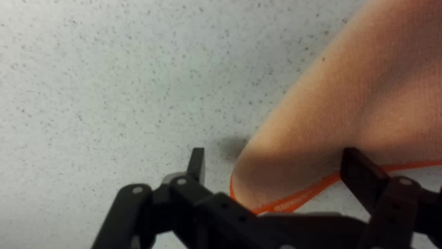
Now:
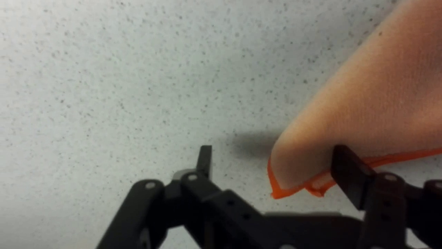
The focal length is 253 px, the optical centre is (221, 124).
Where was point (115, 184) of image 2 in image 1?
[109, 186]
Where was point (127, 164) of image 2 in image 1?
[122, 166]
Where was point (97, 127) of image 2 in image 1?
[92, 129]
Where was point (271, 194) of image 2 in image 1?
hidden
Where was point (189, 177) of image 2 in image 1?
on the gripper
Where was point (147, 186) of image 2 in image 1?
on the gripper
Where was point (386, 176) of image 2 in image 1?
on the gripper
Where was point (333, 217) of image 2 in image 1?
on the gripper
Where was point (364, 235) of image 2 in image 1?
on the gripper
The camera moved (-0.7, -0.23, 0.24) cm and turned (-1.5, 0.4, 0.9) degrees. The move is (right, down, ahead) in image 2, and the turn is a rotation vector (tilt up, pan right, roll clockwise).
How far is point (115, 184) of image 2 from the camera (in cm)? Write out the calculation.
Same point in image 1: (109, 186)
Lens distortion: small
Corrected for the turn = (109, 186) rotated by (1.5, -0.4, -0.9) degrees = (109, 181)
Disparity in x = 109 - 115 = -6 px, too small to triangulate
Depth by eye ~ 23.6 cm
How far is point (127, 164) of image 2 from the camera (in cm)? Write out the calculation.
Same point in image 1: (122, 166)
Lens distortion: small
Corrected for the turn = (122, 166) rotated by (1.5, -0.4, -0.9) degrees = (121, 161)
Disparity in x = 121 - 127 = -6 px, too small to triangulate
Depth by eye ~ 22.0 cm
